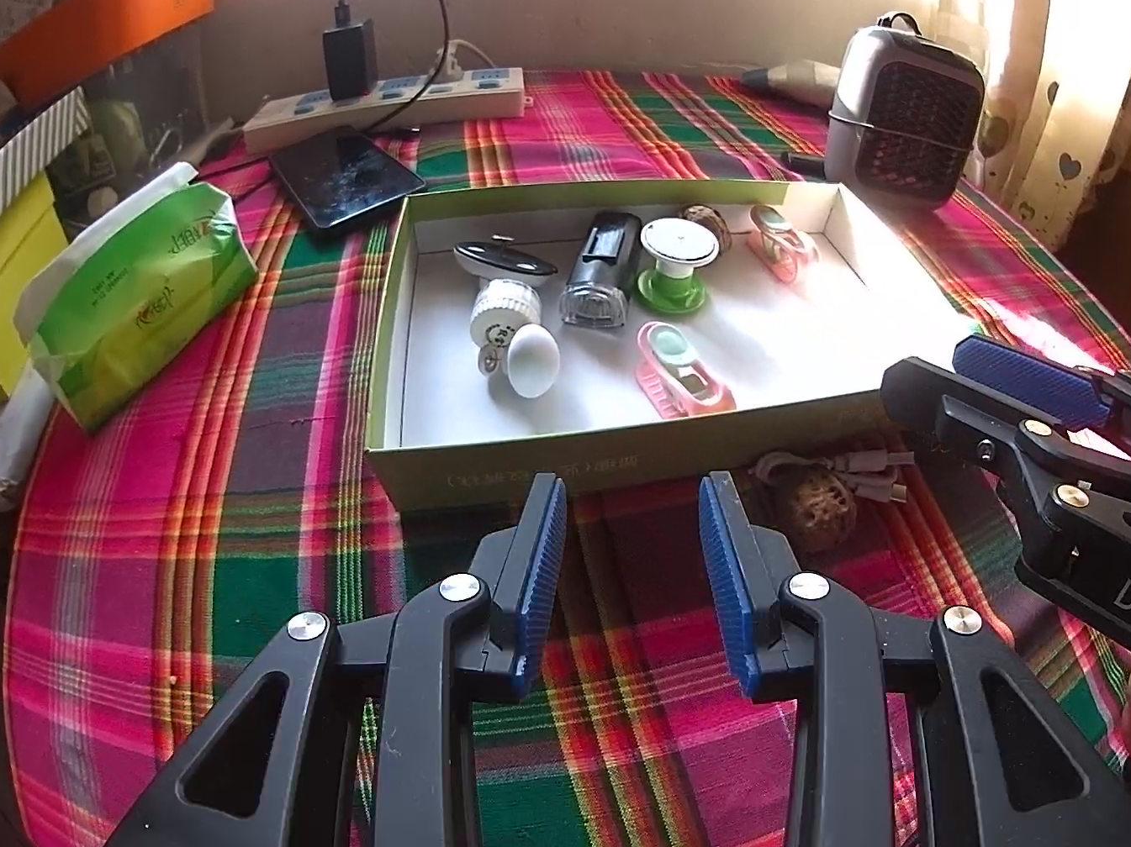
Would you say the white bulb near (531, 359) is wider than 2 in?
No.
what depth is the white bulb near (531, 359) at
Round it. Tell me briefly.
In camera coordinates, the white bulb near (531, 359) has a depth of 0.18 m.
